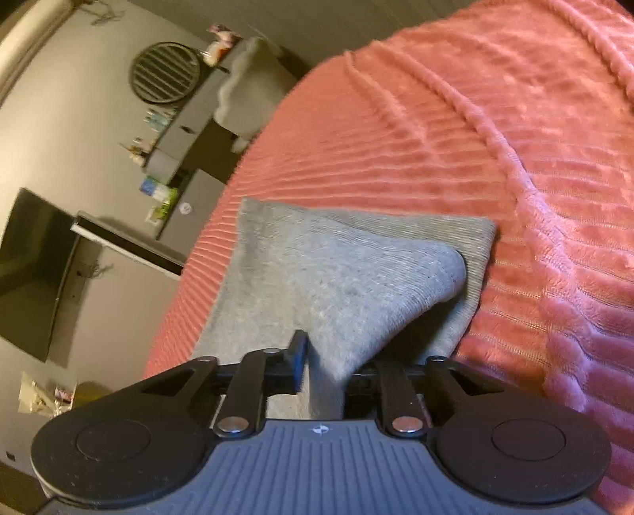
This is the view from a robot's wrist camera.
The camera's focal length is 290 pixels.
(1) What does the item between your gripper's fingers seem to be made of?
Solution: It seems to be made of soft knitted fabric.
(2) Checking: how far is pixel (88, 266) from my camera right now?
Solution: around 1.408 meters
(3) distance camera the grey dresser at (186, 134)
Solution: around 1.211 meters
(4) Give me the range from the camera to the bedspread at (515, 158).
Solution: around 0.130 meters
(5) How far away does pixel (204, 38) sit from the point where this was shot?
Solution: around 1.310 meters
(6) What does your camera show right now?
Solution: My gripper is at a grey piece of cloth lying on a coral-coloured ribbed bedspread, with a tilted view of a room with a round mirror, a dresser and a dark wall-mounted screen behind it.
